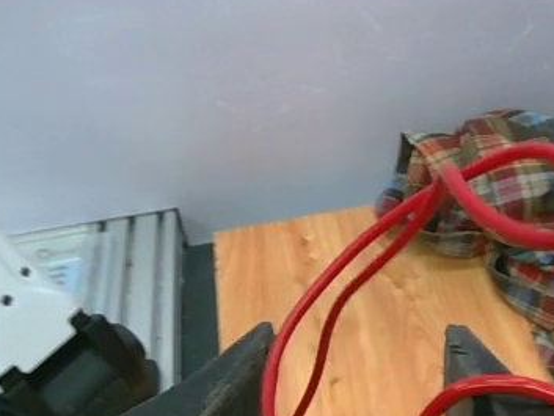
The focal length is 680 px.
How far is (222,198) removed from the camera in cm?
73.8

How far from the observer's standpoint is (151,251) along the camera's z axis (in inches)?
27.19

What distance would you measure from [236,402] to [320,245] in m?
0.563

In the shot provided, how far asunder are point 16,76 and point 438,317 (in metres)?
0.426

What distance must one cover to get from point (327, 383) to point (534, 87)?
1.268 feet

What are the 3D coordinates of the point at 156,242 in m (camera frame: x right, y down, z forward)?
(-0.117, 0.036, 0.704)

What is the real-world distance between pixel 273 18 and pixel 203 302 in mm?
265

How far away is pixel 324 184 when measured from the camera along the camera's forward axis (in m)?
0.736

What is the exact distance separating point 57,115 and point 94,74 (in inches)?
2.21

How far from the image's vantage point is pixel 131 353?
41.7 centimetres

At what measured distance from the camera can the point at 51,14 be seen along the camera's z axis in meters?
0.614

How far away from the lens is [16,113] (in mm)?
664

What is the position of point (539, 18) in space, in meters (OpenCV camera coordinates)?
(0.257, -0.187, 0.640)

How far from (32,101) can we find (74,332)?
32.4 centimetres

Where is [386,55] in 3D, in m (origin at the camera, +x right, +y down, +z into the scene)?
(0.108, -0.146, 0.654)

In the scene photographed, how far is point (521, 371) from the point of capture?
0.501 metres

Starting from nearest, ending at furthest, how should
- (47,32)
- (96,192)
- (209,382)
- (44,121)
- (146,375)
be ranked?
1. (209,382)
2. (146,375)
3. (47,32)
4. (44,121)
5. (96,192)

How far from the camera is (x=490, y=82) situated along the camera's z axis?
2.223 ft

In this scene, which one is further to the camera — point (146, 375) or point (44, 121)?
point (44, 121)

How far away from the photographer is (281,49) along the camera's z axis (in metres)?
0.643

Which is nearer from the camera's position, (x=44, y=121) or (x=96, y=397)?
(x=96, y=397)

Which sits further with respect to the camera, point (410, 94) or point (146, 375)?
point (410, 94)

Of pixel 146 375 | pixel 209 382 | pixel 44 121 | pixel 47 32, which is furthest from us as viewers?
pixel 44 121
